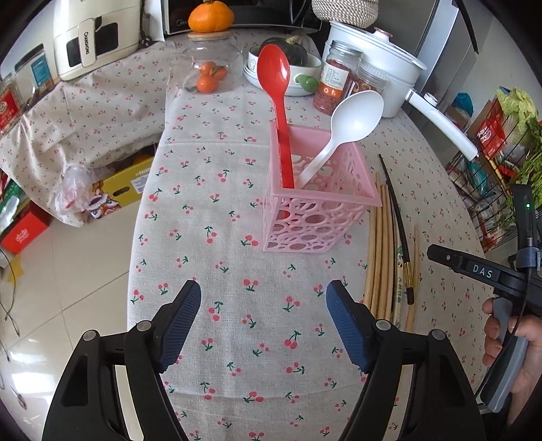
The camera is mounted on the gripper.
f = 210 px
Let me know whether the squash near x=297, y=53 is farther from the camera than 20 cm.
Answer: Yes.
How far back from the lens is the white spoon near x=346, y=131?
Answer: Around 14.8 cm.
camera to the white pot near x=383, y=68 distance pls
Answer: Around 25.3 cm.
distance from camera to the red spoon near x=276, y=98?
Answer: Around 13.9 cm.
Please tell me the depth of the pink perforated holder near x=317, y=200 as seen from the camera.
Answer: Around 13.2 cm.
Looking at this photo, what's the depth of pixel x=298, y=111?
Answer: Around 33.3 cm.
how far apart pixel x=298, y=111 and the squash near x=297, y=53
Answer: Around 13.1 cm.
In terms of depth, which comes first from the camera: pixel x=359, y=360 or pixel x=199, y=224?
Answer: Pixel x=359, y=360.
